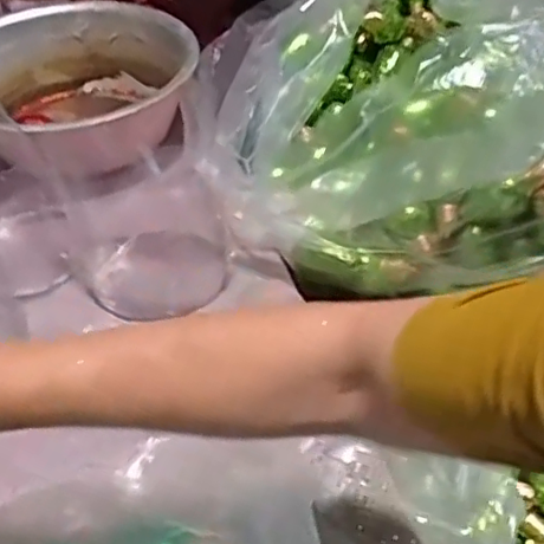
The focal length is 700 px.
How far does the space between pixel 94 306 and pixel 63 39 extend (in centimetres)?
42.4

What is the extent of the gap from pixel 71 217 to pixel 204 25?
41.5 centimetres

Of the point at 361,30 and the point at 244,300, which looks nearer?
the point at 244,300

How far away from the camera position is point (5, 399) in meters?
0.362

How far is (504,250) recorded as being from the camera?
0.681m

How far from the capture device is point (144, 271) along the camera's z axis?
0.699m

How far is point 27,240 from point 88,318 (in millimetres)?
137

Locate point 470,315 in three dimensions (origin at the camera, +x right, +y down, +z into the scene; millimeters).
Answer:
(81, 18, 280)

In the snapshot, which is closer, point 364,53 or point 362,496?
point 362,496

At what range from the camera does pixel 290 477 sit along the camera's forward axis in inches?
20.18

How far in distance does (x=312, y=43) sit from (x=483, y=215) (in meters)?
0.359

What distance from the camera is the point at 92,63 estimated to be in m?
0.953

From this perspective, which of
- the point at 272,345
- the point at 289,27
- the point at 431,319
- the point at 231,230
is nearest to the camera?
the point at 431,319

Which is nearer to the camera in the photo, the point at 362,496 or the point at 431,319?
the point at 431,319

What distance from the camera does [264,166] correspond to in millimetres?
781

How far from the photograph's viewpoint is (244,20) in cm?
95.0

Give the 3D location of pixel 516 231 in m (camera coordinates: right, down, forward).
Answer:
(0.239, -0.040, 0.666)

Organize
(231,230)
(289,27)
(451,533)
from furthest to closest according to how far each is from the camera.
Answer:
1. (289,27)
2. (231,230)
3. (451,533)

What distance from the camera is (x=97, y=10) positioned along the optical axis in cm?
92.1

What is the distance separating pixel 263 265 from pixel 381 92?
0.212m

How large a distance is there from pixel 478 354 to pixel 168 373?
6.33 inches

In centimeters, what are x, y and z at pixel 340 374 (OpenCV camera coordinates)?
(3.4, 5.2, 35.1)

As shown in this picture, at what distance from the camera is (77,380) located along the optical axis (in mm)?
362
